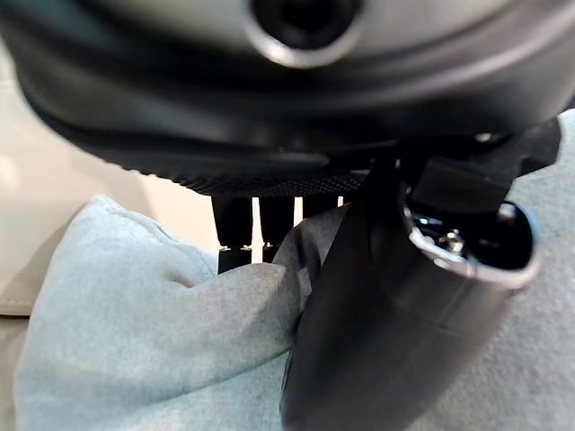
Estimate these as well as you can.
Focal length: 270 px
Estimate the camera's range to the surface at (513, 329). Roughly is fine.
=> I'd say 10 cm.
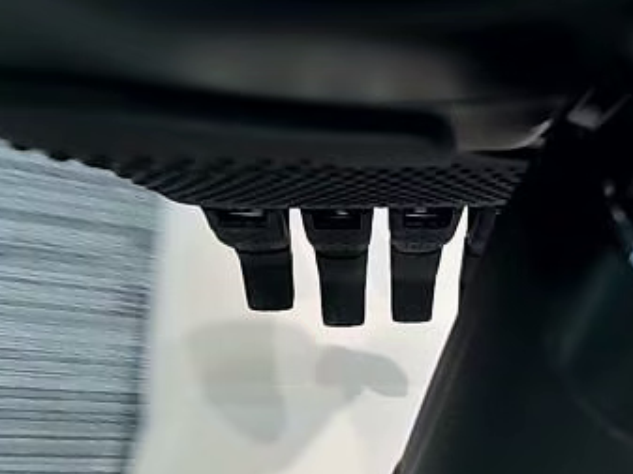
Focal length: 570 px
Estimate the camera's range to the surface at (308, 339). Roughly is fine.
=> I'd say 26 cm.
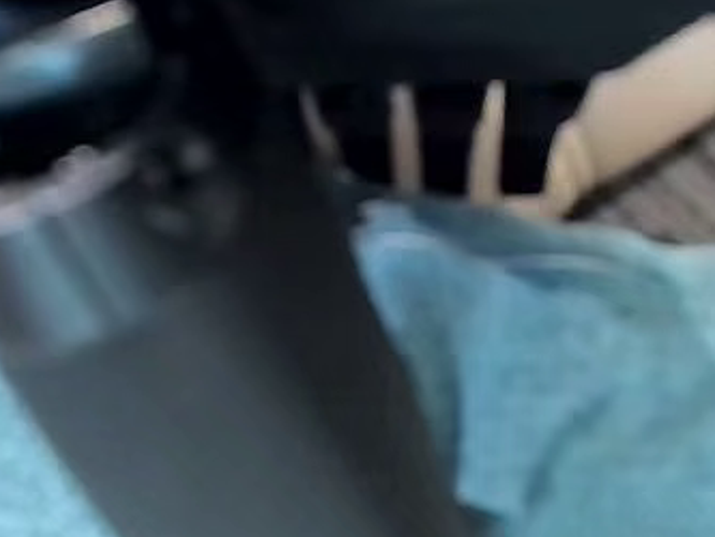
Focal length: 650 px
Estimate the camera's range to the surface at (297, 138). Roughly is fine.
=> I'd say 7 cm.
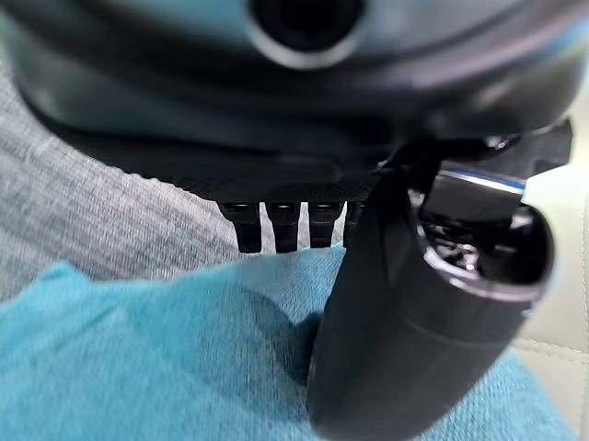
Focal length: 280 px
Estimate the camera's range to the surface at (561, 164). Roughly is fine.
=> I'd say 6 cm.
